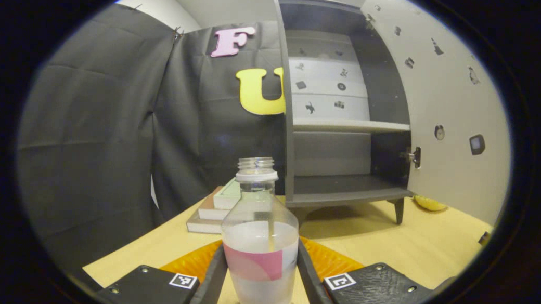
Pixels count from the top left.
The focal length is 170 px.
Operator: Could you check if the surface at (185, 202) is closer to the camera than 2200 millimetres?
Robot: Yes.
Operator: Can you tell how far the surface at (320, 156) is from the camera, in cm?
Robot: About 65.0 centimetres.
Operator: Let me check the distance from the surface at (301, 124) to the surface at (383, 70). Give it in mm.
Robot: About 453 millimetres.
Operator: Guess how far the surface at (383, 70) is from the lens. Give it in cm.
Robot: About 44.1 centimetres.
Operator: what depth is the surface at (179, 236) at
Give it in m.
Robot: About 0.381 metres.
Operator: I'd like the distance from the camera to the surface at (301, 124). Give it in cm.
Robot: About 37.2 centimetres.
